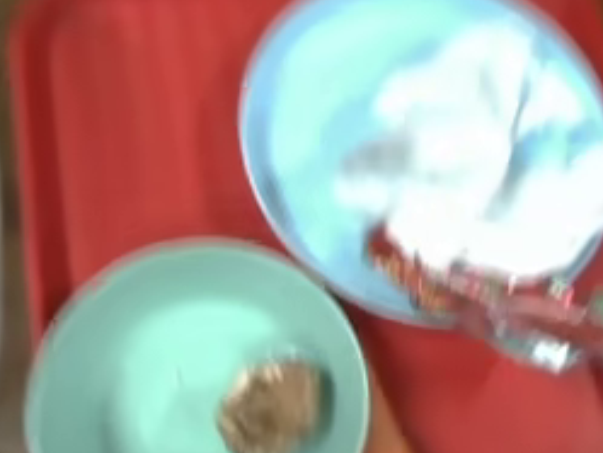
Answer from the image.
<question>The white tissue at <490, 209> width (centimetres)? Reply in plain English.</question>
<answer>My estimate is 11.9 cm.</answer>
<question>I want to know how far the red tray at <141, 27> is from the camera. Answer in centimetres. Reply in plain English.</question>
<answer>38.3 cm, roughly.</answer>
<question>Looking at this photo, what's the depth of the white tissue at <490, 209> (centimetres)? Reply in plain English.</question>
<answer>It's 35.3 cm away.</answer>
